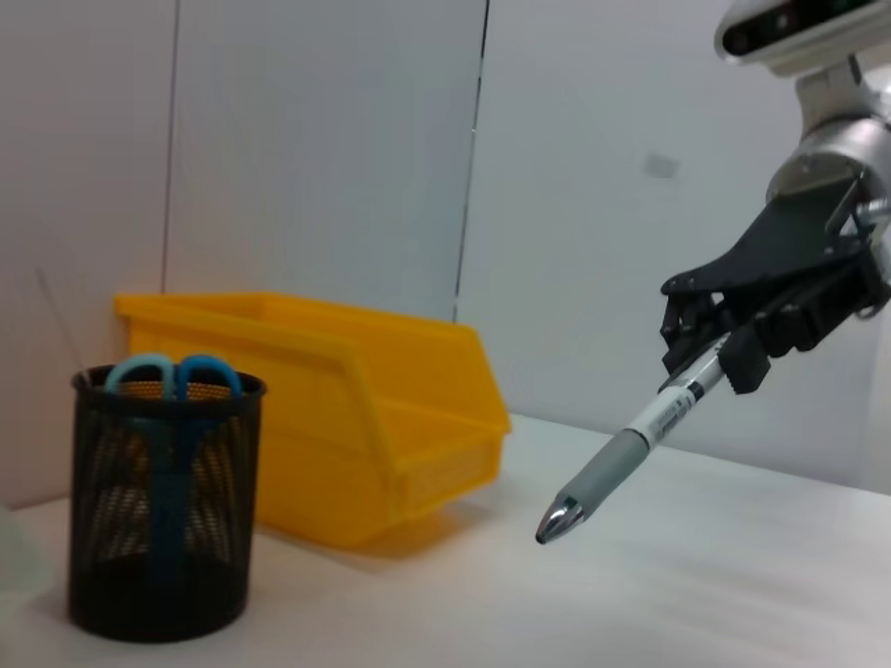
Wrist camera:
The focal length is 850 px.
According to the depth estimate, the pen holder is 35.1 cm from the camera.
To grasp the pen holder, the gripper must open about 7.6 cm.
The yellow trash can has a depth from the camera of 45.6 cm.
